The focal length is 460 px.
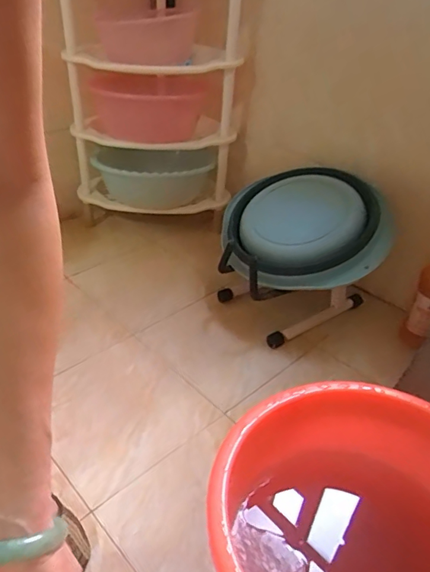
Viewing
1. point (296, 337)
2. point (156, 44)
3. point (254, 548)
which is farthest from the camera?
point (156, 44)

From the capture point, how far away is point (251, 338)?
1.111 metres

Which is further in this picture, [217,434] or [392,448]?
[217,434]

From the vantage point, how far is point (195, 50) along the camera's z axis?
4.192 ft

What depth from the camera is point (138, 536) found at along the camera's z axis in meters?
0.697

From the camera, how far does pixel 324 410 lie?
1.900ft

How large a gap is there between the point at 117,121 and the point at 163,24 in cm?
31.4

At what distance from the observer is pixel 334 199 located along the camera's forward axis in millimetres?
1075

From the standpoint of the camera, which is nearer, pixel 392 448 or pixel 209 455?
pixel 392 448

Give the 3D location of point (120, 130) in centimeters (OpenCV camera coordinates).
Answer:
(-30.5, -50.1, 146.7)

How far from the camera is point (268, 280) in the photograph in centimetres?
102.5

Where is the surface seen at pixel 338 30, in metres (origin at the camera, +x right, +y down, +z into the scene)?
(0.304, -0.633, 1.164)

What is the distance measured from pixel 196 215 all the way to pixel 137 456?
2.647 ft

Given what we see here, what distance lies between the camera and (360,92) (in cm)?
114.6

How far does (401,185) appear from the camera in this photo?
43.96 inches

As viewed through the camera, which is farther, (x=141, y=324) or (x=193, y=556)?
(x=141, y=324)

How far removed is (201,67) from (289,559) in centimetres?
107.4

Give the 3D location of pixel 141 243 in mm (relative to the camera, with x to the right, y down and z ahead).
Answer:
(-223, -128, 1375)

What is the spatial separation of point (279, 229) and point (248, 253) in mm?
94

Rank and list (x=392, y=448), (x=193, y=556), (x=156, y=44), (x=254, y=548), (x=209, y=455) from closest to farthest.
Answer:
(x=254, y=548)
(x=392, y=448)
(x=193, y=556)
(x=209, y=455)
(x=156, y=44)

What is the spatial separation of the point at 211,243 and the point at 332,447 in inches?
32.25

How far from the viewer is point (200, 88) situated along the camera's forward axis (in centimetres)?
128.7

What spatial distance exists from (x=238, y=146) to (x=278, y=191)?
0.343 meters
